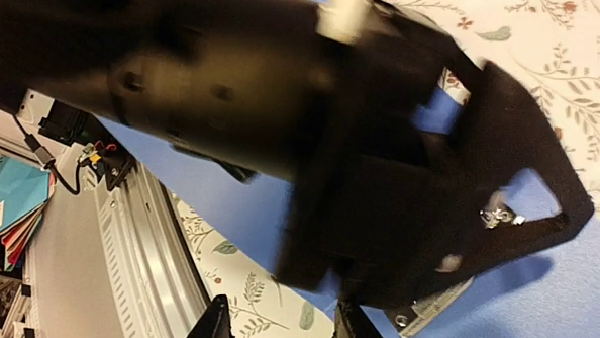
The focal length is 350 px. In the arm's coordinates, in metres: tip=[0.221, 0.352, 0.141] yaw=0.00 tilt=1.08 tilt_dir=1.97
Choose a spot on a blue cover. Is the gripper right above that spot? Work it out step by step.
Blue cover: pixel (517, 325)
Going straight down, the gripper lands at: (408, 299)
Error right in the picture ~ 0.066 m
Error up in the picture ~ -0.028 m
Picture right, in the arm's axes = (cos(yaw), sin(yaw)) = (cos(0.00), sin(0.00)) = (1.000, 0.000)
Picture up, in the arm's axes = (-sin(yaw), cos(yaw)) = (0.000, 1.000)
Move = error right * picture right + error up * picture up = 0.066 * (1.000, 0.000) + (-0.028) * (0.000, 1.000) = (0.066, -0.028) m
Target = tip + move = (0.221, 0.352) + (0.066, -0.028) = (0.287, 0.324) m
Distance to move = sqrt(0.066**2 + (-0.028)**2) = 0.072 m
Lined up (within 0.02 m)? 0.072 >= 0.02, so no
